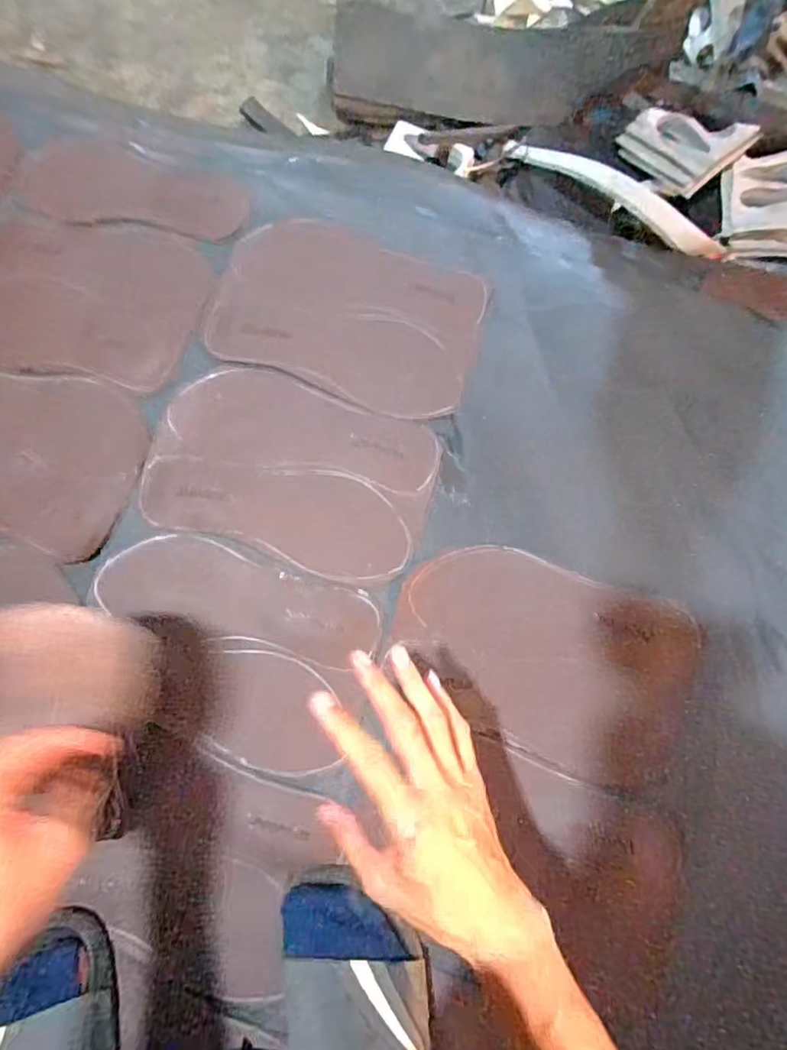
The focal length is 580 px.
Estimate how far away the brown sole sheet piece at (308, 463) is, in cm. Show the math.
Edges: (155, 432), (427, 516)
Actual span ~ 26.9 cm
Span in the image = sqrt((427 - 155)**2 + (516 - 432)**2) = 285 px
Distance = focal length * actual span / span in the image = 580 * 26.9 / 285 = 54.7 cm
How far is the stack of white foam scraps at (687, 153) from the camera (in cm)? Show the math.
Edges: (616, 137), (739, 158)
Actual span ~ 14.3 cm
Span in the image = sqrt((739 - 616)**2 + (158 - 137)**2) = 125 px
Distance = focal length * actual span / span in the image = 580 * 14.3 / 125 = 66.4 cm
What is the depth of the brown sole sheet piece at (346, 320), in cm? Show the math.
Edges: (224, 274), (473, 360)
Actual span ~ 26.1 cm
Span in the image = sqrt((473 - 224)**2 + (360 - 274)**2) = 263 px
Distance = focal length * actual span / span in the image = 580 * 26.1 / 263 = 57.6 cm
